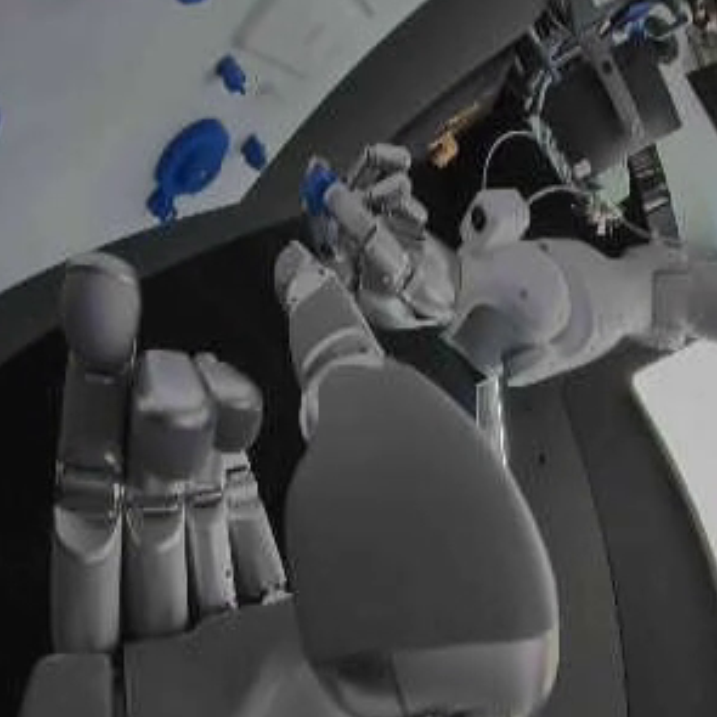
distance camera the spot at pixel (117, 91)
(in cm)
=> 11.2 cm
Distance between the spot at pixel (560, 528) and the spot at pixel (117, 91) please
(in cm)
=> 213.0 cm
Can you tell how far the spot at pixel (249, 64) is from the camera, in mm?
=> 176 mm
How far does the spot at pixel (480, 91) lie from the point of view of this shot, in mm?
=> 1224 mm
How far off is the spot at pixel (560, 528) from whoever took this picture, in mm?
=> 1599 mm
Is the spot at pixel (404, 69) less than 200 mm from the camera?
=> No
